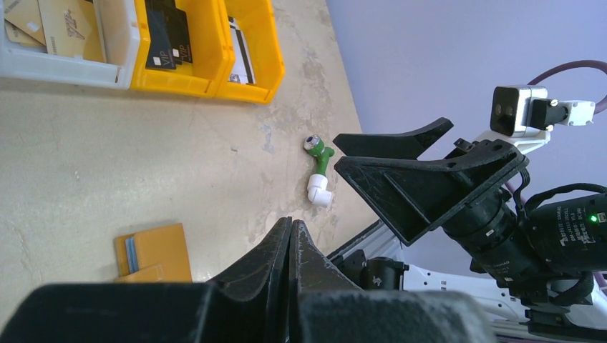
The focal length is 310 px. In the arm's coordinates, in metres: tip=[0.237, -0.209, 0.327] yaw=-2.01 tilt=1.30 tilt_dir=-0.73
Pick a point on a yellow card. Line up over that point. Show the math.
Yellow card: pixel (72, 36)
Going straight down, the gripper lands at: (104, 255)
Gap right in the image ≈ -0.087 m
Gap up in the image ≈ 0.237 m
Image right, in the arm's axes = (cos(yaw), sin(yaw)) = (cos(-2.01), sin(-2.01)) = (-0.425, -0.905)
Image up, in the arm's axes = (-sin(yaw), cos(yaw)) = (0.905, -0.425)
Move = gap right × image right + gap up × image up = -0.087 × (-0.425, -0.905) + 0.237 × (0.905, -0.425) = (0.251, -0.022) m
Goal = tip + move = (0.237, -0.209) + (0.251, -0.022) = (0.488, -0.231) m
Length of the move = √(0.251² + (-0.022)²) = 0.252 m
Lined up to begin with (within 0.02 m)? 0.252 ≥ 0.02, so no
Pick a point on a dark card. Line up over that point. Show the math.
Dark card: pixel (161, 60)
Going straight down, the gripper lands at: (104, 255)
Gap right in the image ≈ 0.010 m
Gap up in the image ≈ 0.261 m
Image right, in the arm's axes = (cos(yaw), sin(yaw)) = (cos(-2.01), sin(-2.01)) = (-0.425, -0.905)
Image up, in the arm's axes = (-sin(yaw), cos(yaw)) = (0.905, -0.425)
Move = gap right × image right + gap up × image up = 0.010 × (-0.425, -0.905) + 0.261 × (0.905, -0.425) = (0.232, -0.120) m
Goal = tip + move = (0.237, -0.209) + (0.232, -0.120) = (0.469, -0.329) m
Length of the move = √(0.232² + (-0.120)²) = 0.261 m
Lined up to begin with (within 0.02 m)? 0.261 ≥ 0.02, so no
